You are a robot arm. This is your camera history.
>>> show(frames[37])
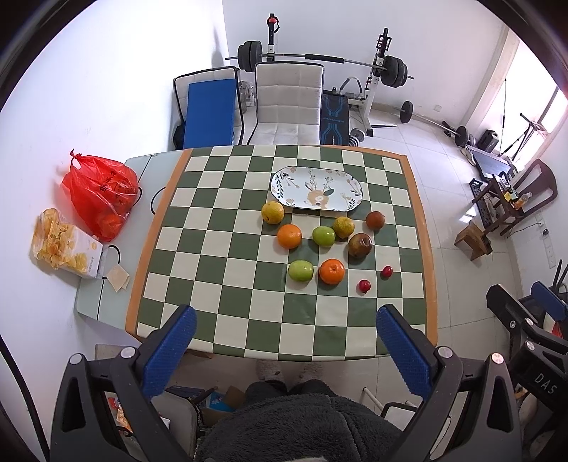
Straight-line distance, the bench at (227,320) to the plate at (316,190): 451mm.
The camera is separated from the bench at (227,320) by 499mm.
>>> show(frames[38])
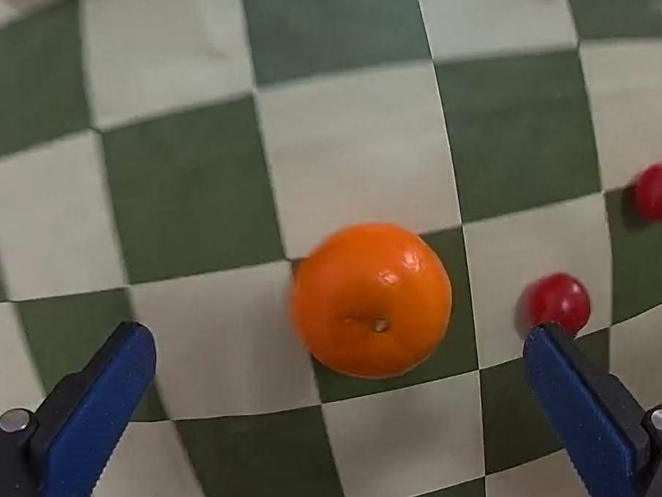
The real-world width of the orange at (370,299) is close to 58mm.
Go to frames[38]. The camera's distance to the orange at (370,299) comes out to 150mm.
